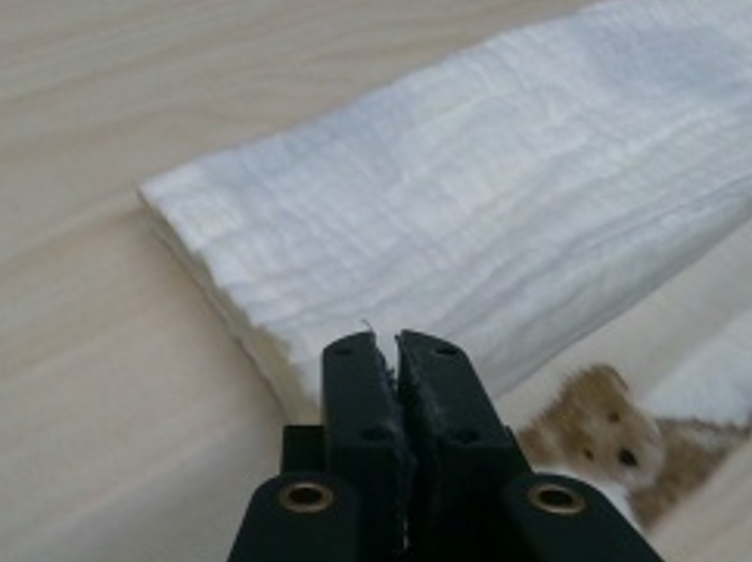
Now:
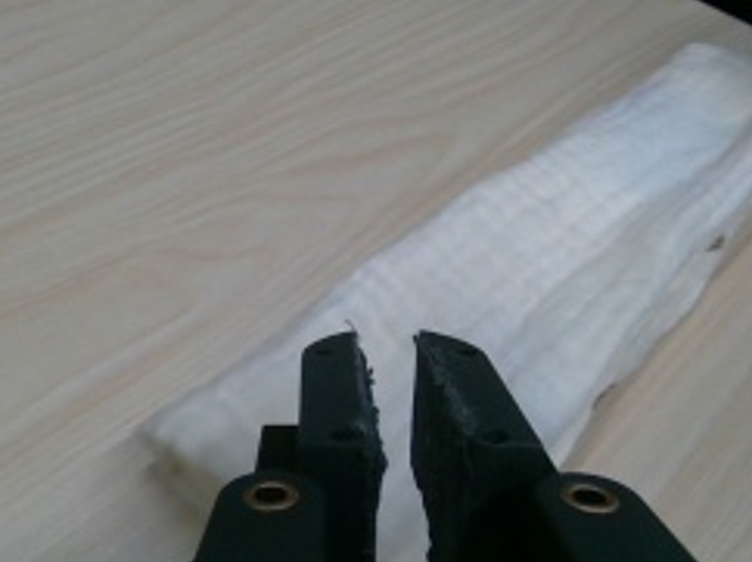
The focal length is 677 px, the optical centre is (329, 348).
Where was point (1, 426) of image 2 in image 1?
[39, 232]
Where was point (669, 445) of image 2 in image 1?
[637, 307]
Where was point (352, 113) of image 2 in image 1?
[385, 13]
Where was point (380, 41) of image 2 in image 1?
out of view
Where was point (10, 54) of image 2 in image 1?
out of view
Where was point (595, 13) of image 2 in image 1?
out of view
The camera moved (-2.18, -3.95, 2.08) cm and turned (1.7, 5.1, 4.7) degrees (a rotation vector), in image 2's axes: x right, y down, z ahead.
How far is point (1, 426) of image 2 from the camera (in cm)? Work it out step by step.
Same point in image 1: (39, 232)
Lens distortion: small
With the camera's turn undone = (39, 232) rotated by (-1.7, -5.1, -4.7) degrees = (-42, 275)
Parallax in y = 275 - 426 = -151 px
Pixels from centre = 275 - 348 = -73 px
Depth = (focal length * move down - pixels from centre * move ahead) / parallax = (677 * (-3.95) - (-73) * 2.08) / (-151) = (-2674.15 - (-151.84)) / (-151) = -2522.31 / (-151) = 16.7 cm
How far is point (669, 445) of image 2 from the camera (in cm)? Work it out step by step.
Same point in image 1: (637, 307)
Lens distortion: small
With the camera's turn undone = (637, 307) rotated by (-1.7, -5.1, -4.7) degrees = (563, 306)
Parallax in y = 306 - 445 = -139 px
Pixels from centre = 306 - 348 = -42 px
Depth = (focal length * move down - pixels from centre * move ahead) / parallax = (677 * (-3.95) - (-42) * 2.08) / (-139) = (-2674.15 - (-87.36)) / (-139) = -2586.79 / (-139) = 18.6 cm
